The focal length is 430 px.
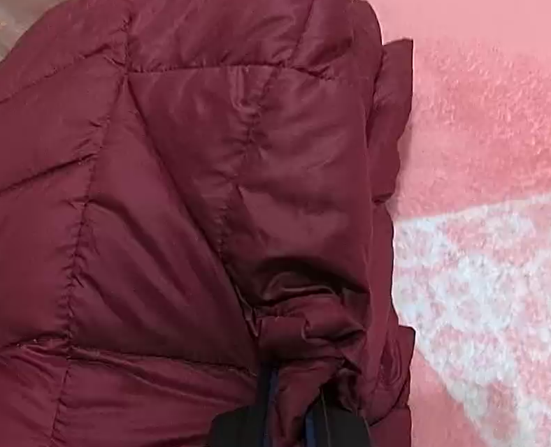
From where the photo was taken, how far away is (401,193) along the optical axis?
0.192m

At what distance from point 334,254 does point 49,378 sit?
92mm

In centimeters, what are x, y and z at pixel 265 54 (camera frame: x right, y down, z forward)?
(-0.3, -5.3, 12.7)

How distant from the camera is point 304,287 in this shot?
0.364 feet

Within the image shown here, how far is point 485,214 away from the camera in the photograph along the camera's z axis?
17.3 cm

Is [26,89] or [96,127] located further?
[26,89]

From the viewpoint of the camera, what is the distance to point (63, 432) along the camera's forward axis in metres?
0.103

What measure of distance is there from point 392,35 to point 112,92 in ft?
0.758

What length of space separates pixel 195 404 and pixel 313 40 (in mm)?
115

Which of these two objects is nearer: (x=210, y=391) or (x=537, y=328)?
(x=210, y=391)

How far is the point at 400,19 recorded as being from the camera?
1.014 ft

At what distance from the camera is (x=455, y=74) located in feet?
0.797

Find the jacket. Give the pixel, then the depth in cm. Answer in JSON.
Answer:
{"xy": [149, 203], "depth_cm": 12.1}

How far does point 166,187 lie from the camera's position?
12.4 cm

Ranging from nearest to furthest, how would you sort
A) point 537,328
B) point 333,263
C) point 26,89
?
point 333,263, point 537,328, point 26,89

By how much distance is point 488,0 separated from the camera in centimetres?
30.5

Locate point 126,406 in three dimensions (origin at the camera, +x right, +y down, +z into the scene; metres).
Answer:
(-0.042, 0.050, 0.108)

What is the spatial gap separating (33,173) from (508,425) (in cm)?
18.7
